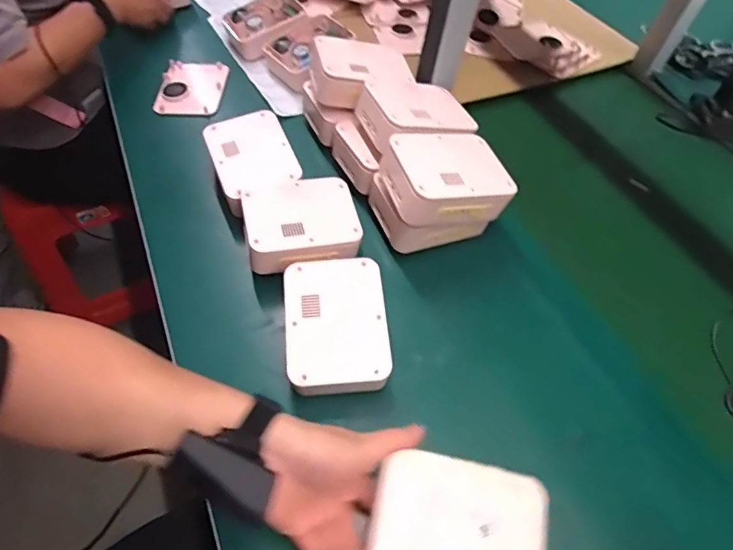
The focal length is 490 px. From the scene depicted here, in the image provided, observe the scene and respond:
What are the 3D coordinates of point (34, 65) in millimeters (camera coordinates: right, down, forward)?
(-451, -284, 620)

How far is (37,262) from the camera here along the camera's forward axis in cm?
102.3

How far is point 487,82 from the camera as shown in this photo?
0.77 metres

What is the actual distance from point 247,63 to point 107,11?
0.23 metres

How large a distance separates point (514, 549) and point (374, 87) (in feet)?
1.58

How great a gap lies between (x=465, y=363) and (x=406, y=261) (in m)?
0.13

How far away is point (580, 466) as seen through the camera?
0.47 meters

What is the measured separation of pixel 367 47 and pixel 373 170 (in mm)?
200

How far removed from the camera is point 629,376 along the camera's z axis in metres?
0.52

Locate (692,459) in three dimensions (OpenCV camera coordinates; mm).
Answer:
(286, 161, 465)

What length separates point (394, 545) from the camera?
37.7 centimetres

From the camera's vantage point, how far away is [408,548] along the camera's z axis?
376 millimetres

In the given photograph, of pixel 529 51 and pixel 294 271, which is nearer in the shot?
pixel 294 271

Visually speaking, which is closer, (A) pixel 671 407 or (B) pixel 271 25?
(A) pixel 671 407

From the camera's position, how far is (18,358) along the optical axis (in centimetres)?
32.7

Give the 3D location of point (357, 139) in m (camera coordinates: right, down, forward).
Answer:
(-0.013, -0.172, 0.608)

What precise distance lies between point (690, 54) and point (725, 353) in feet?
2.23

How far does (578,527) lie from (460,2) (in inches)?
21.26

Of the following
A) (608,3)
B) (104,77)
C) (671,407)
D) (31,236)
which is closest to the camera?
(671,407)

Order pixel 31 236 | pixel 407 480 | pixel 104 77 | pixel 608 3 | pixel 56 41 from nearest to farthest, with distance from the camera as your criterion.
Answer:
pixel 407 480
pixel 56 41
pixel 104 77
pixel 31 236
pixel 608 3

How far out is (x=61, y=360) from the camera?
13.24 inches

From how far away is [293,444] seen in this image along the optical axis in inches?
14.49

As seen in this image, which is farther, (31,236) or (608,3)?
(608,3)
